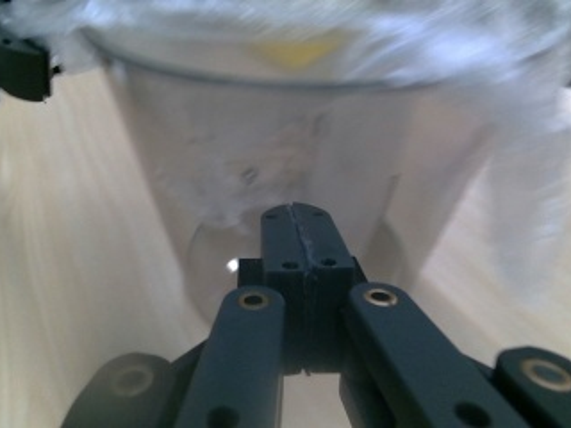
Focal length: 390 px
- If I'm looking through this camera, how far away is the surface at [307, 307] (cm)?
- 8.0 centimetres
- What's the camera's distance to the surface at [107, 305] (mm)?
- 224 millimetres
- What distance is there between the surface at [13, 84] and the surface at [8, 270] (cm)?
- 14.8 centimetres
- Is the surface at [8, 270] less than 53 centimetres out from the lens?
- yep
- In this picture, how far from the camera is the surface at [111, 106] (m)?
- 0.390 metres
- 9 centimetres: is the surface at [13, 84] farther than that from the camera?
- yep
